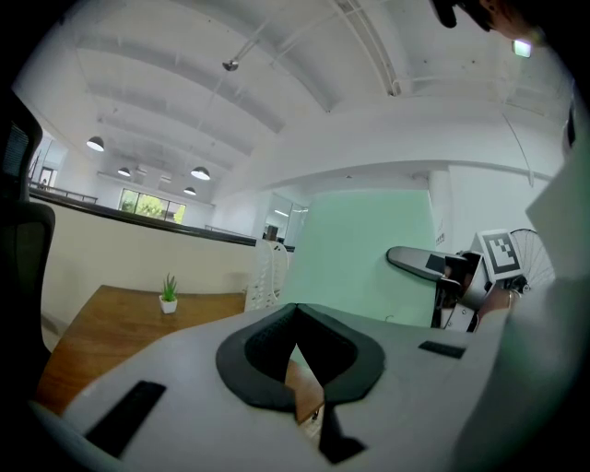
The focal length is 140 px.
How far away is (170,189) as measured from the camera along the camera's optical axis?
443.7 centimetres

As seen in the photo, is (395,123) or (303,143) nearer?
(395,123)

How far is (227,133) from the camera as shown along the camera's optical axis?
3.103 meters

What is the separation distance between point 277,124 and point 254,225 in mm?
2583

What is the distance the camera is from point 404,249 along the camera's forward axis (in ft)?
0.493

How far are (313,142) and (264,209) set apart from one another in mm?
2033

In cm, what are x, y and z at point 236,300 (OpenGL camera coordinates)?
(-27.5, -30.1, -58.6)

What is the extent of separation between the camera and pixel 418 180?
8.091 ft

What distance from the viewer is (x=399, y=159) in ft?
3.964

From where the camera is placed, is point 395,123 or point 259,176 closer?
point 395,123

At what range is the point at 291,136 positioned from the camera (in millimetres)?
2626

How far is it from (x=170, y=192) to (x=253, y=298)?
672.8cm

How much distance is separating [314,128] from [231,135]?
2.521m

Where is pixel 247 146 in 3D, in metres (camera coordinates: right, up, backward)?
(-1.460, 2.726, -3.681)

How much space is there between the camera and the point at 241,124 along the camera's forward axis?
283.0cm

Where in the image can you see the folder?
[369,258]

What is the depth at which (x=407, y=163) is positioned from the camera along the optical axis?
1.183 meters

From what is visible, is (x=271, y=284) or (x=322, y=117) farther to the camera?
(x=322, y=117)
